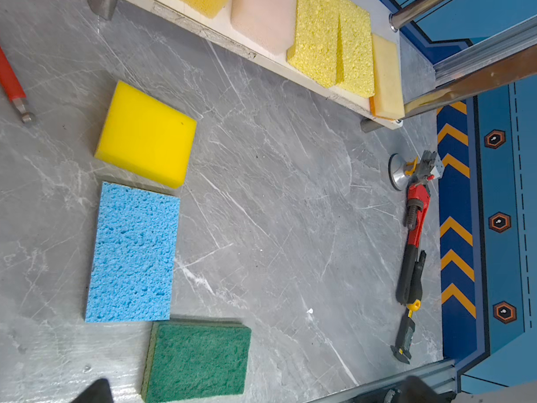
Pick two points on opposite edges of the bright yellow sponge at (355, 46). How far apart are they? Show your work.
Actual span ≈ 12.3 cm
Endpoints: (355, 4), (355, 93)
Span in the image = 93 - 4 = 89 px
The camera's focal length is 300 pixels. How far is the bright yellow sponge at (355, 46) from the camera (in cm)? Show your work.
Depth = focal length · actual span / span in the image = 300 · 12.3 / 89 = 41.5 cm
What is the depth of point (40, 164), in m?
0.26
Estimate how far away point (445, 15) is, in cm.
69.2
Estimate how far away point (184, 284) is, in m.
0.34
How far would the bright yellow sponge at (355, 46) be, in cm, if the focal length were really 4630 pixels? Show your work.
Depth = focal length · actual span / span in the image = 4630 · 12.3 / 89 = 639.9 cm
